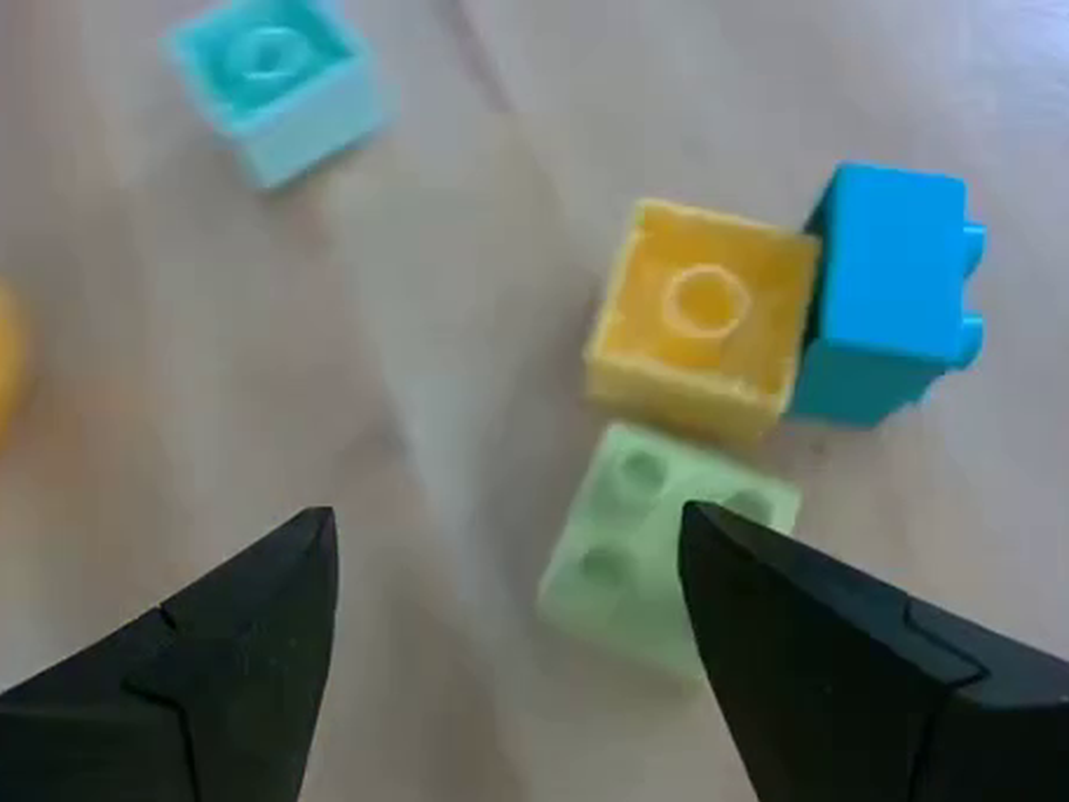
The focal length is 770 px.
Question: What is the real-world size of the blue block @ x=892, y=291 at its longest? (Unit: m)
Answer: about 0.040 m

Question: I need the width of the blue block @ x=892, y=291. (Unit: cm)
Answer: about 2.2 cm

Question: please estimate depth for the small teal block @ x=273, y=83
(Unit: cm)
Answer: about 15.2 cm

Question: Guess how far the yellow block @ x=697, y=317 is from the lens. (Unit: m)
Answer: about 0.127 m

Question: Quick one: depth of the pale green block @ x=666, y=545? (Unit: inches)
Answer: about 4.6 in

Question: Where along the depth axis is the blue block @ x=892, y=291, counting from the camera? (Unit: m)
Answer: about 0.114 m

